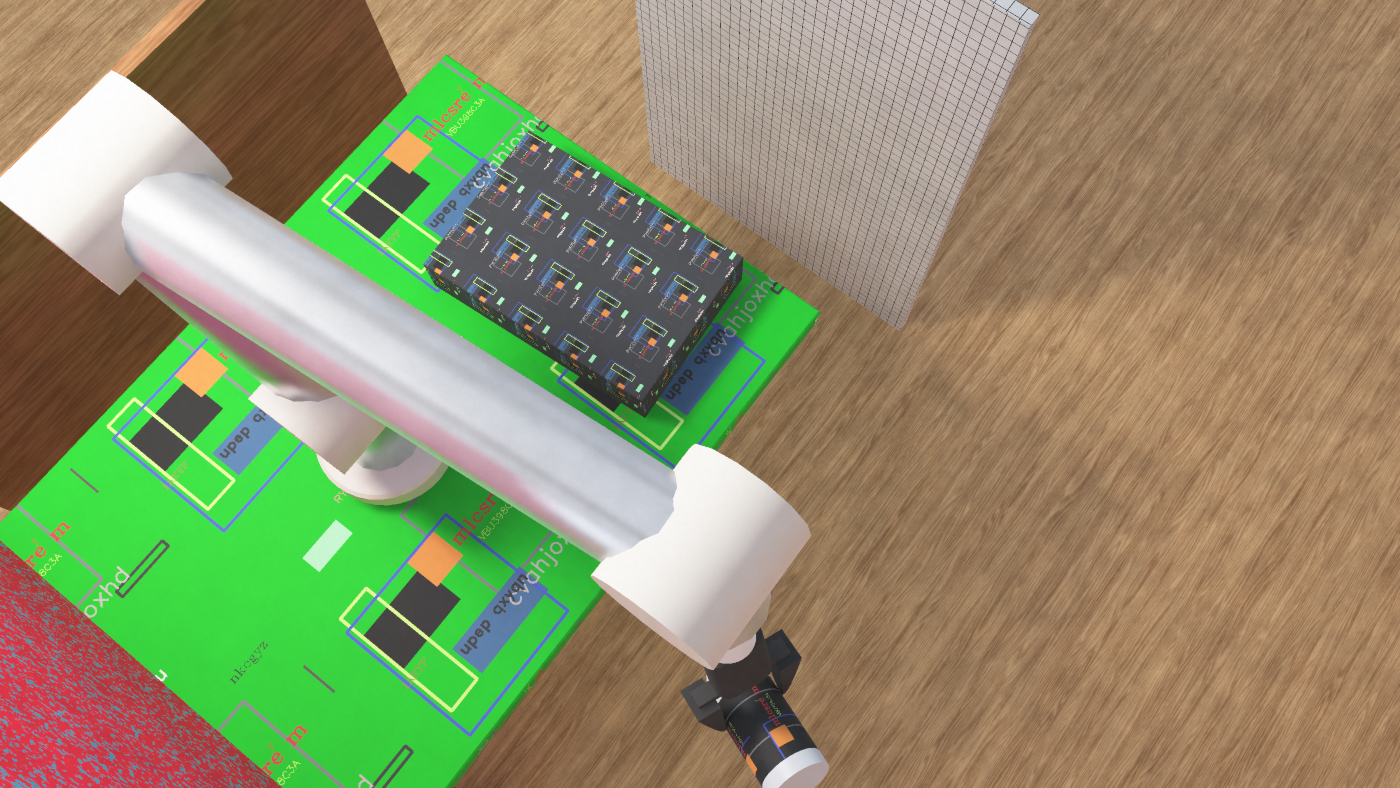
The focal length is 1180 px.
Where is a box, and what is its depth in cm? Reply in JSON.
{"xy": [586, 272], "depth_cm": 126.1}
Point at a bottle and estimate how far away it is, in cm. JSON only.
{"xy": [772, 738], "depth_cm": 101.3}
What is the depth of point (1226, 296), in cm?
215.1
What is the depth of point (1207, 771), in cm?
190.0
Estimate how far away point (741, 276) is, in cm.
131.1
